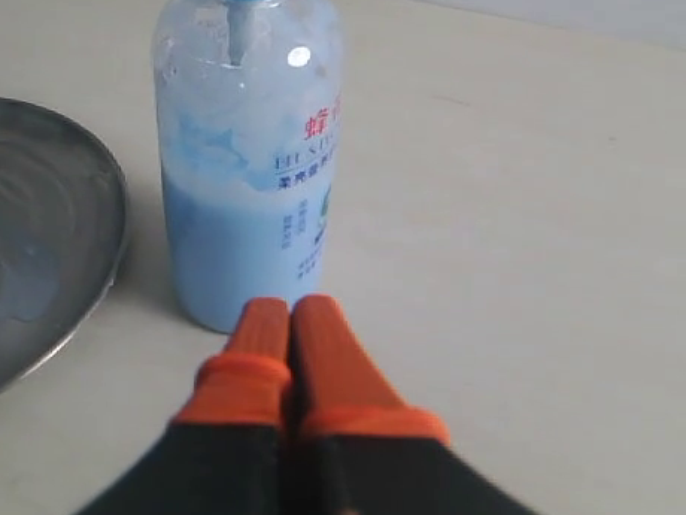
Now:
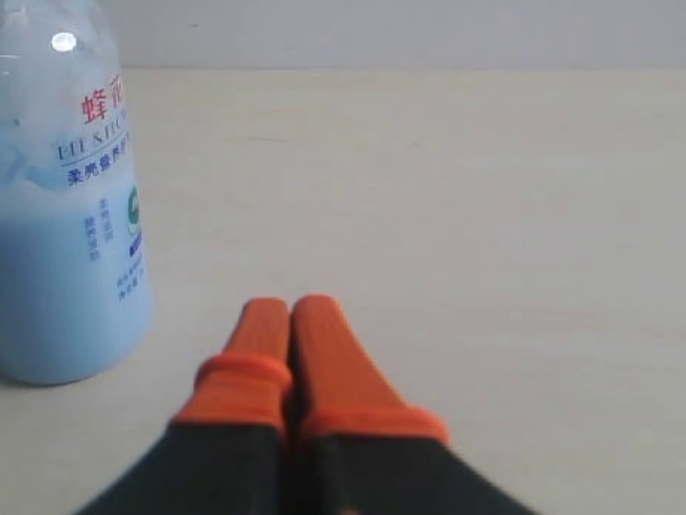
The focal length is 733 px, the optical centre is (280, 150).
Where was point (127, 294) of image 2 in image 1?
[305, 274]
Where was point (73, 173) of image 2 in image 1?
[284, 180]
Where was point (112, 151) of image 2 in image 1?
[321, 159]
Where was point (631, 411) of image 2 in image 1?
out of view
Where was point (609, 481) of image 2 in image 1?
out of view
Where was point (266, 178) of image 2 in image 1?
[447, 151]
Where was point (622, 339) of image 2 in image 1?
out of view
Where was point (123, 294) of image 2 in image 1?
[301, 275]
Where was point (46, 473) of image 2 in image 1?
hidden
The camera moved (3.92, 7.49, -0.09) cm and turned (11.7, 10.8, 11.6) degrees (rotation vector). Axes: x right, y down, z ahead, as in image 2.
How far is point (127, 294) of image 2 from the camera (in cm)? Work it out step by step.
Match in image 1: (305, 274)
Lens distortion: small
Corrected for the turn = (305, 274) rotated by (-11.7, -10.8, -11.6) degrees = (206, 443)
Shift in y = 443 - 294 = 149 px
Pixels from centre = 443 - 150 = 293 px
Depth = (focal length × move down - pixels from centre × move ahead) / shift = (733 × 7.49 - 293 × (-0.09)) / 149 = (5490.17 - (-26.37)) / 149 = 5516.54 / 149 = 37.0 cm
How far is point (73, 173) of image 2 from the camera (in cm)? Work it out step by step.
Match in image 1: (284, 180)
Lens distortion: small
Corrected for the turn = (284, 180) rotated by (-11.7, -10.8, -11.6) degrees = (165, 347)
Shift in y = 347 - 173 = 174 px
Pixels from centre = 347 - 150 = 197 px
Depth = (focal length × move down - pixels from centre × move ahead) / shift = (733 × 7.49 - 197 × (-0.09)) / 174 = (5490.17 - (-17.73)) / 174 = 5507.9 / 174 = 31.7 cm
